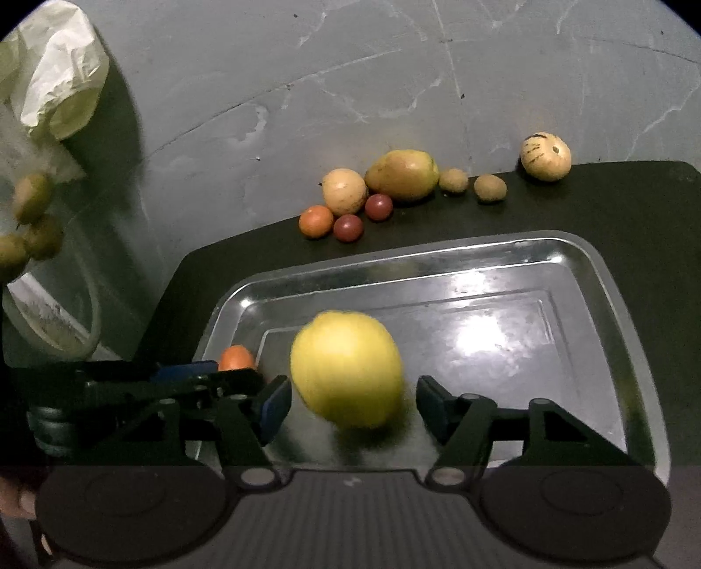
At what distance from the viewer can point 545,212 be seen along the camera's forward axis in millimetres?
219

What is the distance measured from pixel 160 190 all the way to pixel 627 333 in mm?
439

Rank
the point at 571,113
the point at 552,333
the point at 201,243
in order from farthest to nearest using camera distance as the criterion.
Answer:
the point at 201,243 > the point at 571,113 > the point at 552,333

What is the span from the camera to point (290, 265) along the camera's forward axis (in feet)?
0.877

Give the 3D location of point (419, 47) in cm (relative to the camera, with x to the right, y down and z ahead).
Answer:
(4.9, -21.3, 19.8)

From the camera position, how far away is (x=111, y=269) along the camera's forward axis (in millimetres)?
385

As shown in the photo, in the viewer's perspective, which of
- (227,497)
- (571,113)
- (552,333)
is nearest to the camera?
(227,497)

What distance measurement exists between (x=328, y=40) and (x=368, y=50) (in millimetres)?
35

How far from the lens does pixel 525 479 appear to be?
0.048 m

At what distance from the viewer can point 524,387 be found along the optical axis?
136 millimetres

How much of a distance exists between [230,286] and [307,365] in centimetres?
18.8

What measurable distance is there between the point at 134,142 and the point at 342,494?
1.261ft

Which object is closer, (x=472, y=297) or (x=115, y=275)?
(x=472, y=297)

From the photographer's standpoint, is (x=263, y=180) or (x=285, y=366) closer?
(x=285, y=366)

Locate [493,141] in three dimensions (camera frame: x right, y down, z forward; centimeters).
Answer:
(12.6, -15.5, 25.5)

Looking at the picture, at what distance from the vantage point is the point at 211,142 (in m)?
0.264

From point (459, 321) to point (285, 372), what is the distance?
10.9 cm

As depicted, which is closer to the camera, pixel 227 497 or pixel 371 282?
pixel 227 497

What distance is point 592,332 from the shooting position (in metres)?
0.140

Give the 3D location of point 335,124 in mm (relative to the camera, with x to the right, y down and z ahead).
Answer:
(-23, -163, 256)

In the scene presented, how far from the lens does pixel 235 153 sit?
275 mm

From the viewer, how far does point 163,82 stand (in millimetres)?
210

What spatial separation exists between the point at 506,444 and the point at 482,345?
0.057 metres
